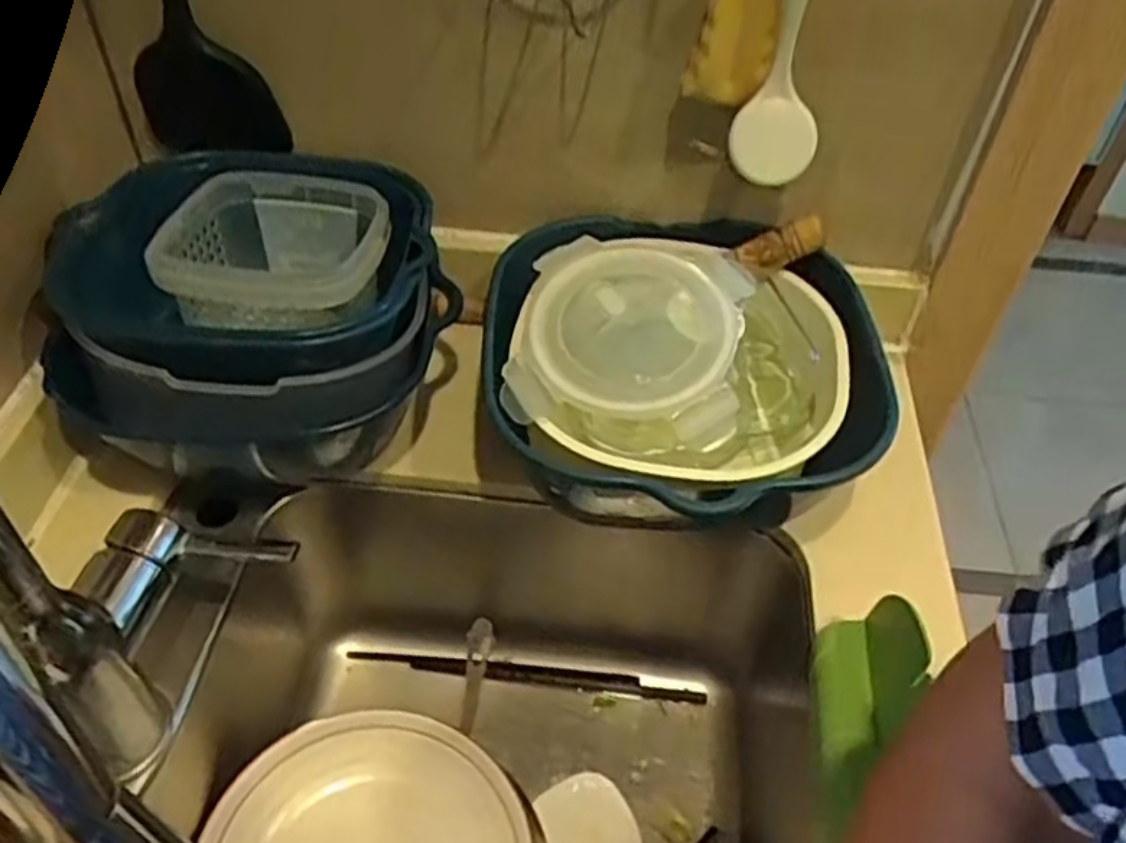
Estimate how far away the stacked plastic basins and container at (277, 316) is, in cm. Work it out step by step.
Opposite edges: (42, 295), (463, 295)
Real size ≈ 27.5 cm
Apparent size = 463 − 42 = 421 px
Focal length ≈ 900 px
Distance = focal length × real size ÷ apparent size = 900 × 27.5 ÷ 421 = 58.8 cm
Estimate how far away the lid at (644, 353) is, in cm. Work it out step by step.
Opposite edges: (503, 367), (739, 407)
Real size ≈ 14.4 cm
Apparent size = √((739 − 503)² + (407 − 367)²) = 239 px
Distance = focal length × real size ÷ apparent size = 900 × 14.4 ÷ 239 = 54.2 cm
